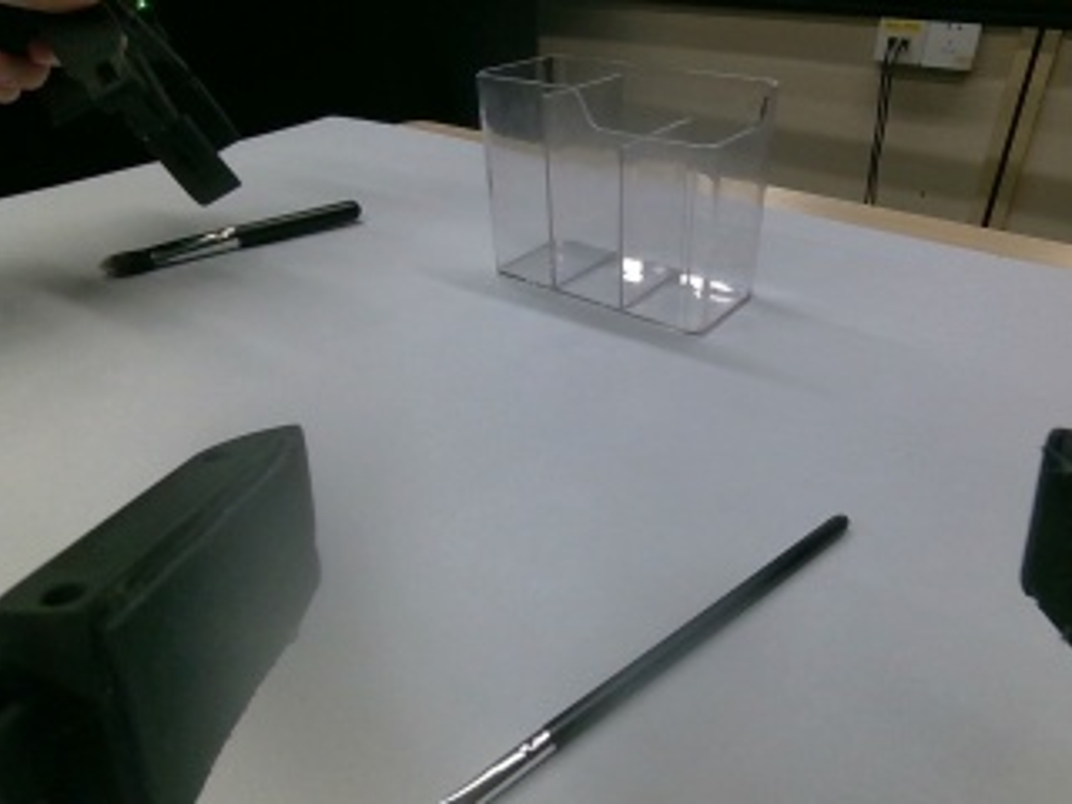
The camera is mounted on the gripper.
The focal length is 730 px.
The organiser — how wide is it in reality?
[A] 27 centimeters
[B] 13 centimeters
[B]
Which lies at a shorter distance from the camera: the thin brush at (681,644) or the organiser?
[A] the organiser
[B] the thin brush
[B]
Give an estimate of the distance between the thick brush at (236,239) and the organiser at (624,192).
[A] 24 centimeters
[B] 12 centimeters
[A]
